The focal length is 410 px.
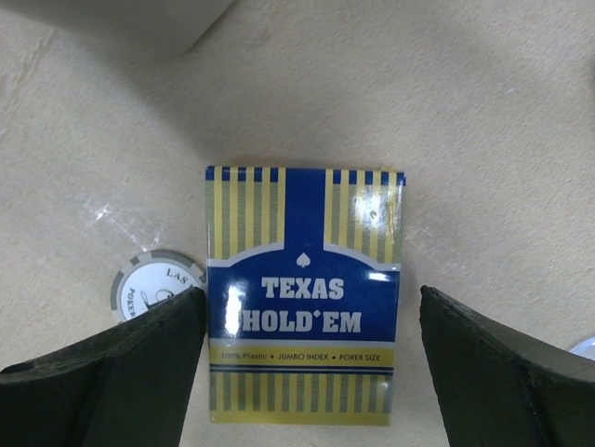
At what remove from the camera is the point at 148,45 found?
5.72 inches

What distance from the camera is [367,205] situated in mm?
131

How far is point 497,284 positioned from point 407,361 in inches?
1.86

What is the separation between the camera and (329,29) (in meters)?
0.143

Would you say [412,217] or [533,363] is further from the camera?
[412,217]

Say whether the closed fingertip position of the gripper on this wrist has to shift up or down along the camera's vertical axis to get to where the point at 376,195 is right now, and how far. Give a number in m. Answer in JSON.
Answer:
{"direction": "up", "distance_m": 0.037}

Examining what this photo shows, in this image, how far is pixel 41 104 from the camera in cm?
14.9

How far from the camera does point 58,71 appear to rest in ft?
0.484

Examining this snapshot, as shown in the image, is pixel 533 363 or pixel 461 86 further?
pixel 461 86

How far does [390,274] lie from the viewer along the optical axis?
13.4cm

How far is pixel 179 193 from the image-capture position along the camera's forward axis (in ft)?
0.501

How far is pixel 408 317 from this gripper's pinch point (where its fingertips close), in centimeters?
4.1

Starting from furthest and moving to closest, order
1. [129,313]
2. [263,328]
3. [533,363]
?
[129,313]
[263,328]
[533,363]

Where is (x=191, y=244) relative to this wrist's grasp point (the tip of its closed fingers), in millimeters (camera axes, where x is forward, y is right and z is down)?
(8, -46, -20)

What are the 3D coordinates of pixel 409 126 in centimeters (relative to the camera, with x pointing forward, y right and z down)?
(14.7, 4.1, -3.6)

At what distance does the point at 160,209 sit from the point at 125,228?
0.050 ft

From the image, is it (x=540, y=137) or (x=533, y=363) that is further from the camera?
(x=540, y=137)

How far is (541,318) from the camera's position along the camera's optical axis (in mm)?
156

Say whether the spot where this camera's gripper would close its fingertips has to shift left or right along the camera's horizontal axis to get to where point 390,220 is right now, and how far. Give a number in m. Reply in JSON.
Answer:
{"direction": "right", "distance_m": 0.025}

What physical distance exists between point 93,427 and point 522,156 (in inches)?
6.12

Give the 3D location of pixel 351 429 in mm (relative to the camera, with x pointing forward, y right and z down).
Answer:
(165, 23, 86)

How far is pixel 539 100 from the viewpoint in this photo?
0.145 metres

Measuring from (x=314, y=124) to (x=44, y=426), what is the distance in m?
0.118

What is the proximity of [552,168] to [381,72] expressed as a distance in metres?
0.075

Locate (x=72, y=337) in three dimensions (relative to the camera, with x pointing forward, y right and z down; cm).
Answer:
(16.2, -8.8, 4.5)

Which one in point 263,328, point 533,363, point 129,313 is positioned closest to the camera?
point 533,363

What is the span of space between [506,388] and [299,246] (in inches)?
2.86
